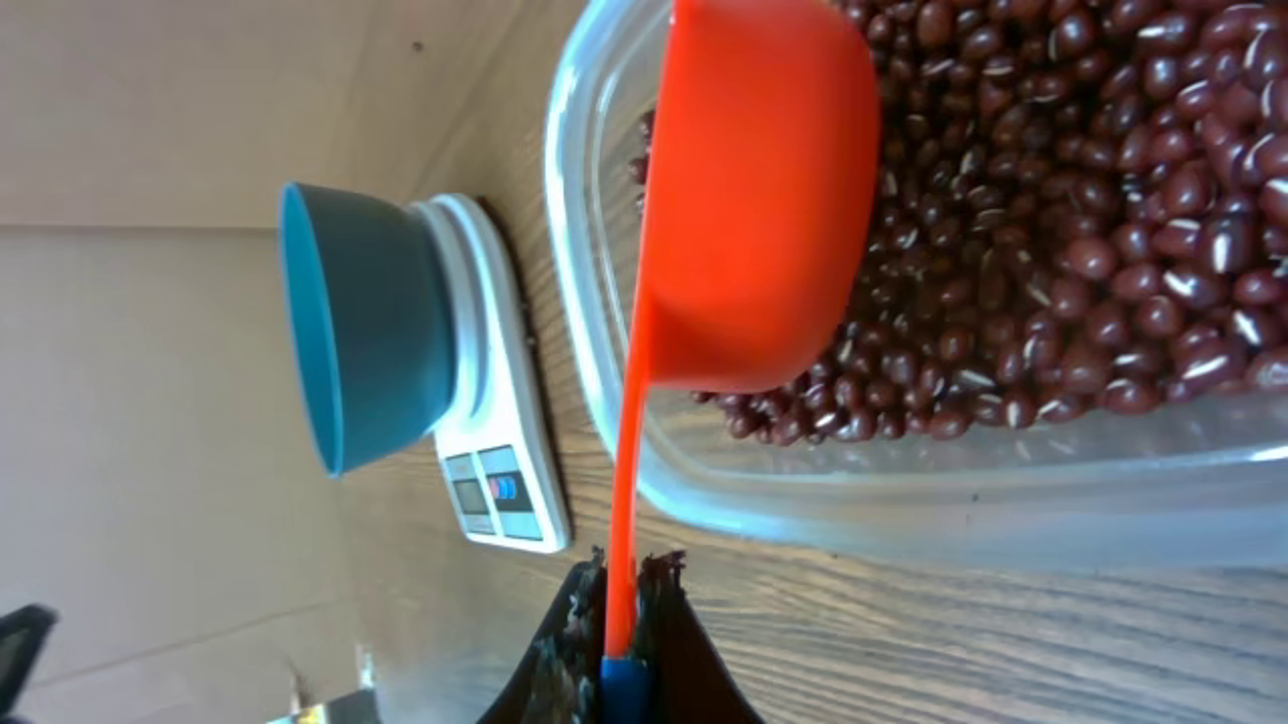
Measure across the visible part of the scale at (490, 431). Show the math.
Physical size ≈ 21.2 cm
Edges: (440, 195), (515, 547)
Size in the image = √((515 - 440)² + (547 - 195)²) = 360 px
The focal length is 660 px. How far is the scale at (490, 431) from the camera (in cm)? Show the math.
Distance from the camera = focal length × physical size / size in the image = 660 × 21.2 / 360 = 38.9 cm
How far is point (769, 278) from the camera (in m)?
0.090
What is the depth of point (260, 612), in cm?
100.6
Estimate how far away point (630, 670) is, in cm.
6.5
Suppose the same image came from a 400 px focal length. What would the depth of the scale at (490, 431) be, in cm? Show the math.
Distance from the camera = focal length × physical size / size in the image = 400 × 21.2 / 360 = 23.6 cm
